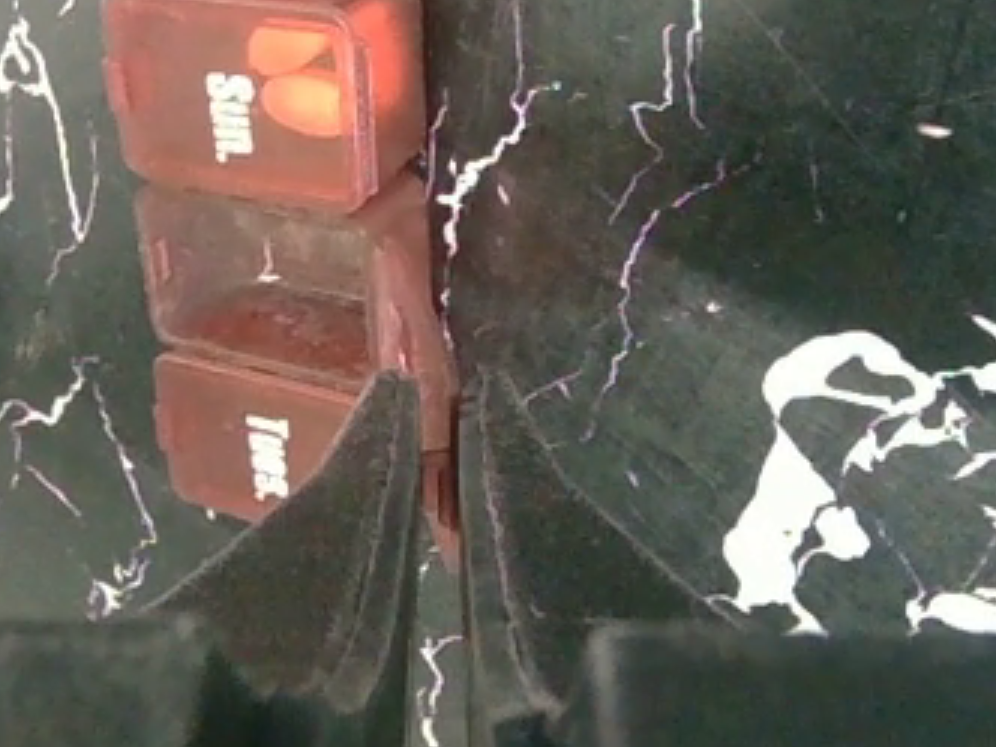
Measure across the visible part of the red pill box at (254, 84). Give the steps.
Real size ≈ 4.2 cm
Opposite edges: (106, 72), (420, 98)
Size in pixels = √((420 - 106)² + (98 - 72)²) = 315 px
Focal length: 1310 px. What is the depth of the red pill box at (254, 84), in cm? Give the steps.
Depth = focal length · real size / size in pixels = 1310 · 4.2 / 315 = 17.5 cm
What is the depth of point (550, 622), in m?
0.078
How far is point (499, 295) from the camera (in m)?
0.192
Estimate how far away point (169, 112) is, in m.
0.175
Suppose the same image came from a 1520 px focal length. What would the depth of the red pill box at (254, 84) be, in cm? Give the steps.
Depth = focal length · real size / size in pixels = 1520 · 4.2 / 315 = 20.3 cm
